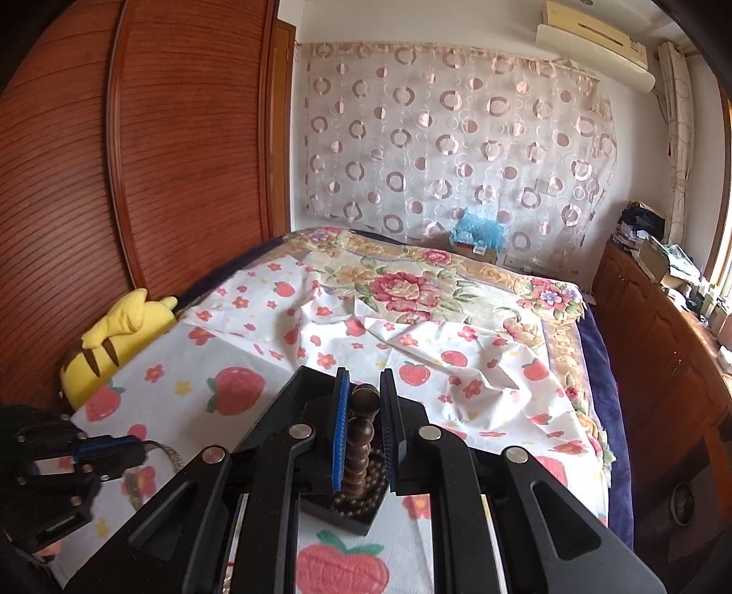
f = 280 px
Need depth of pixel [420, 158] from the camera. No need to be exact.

1699 millimeters

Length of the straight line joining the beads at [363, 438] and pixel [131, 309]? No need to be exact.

656 millimeters

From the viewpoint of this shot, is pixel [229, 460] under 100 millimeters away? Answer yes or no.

yes

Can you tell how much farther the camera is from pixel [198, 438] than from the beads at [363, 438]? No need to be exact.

138 millimeters

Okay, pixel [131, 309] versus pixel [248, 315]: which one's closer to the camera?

pixel [131, 309]

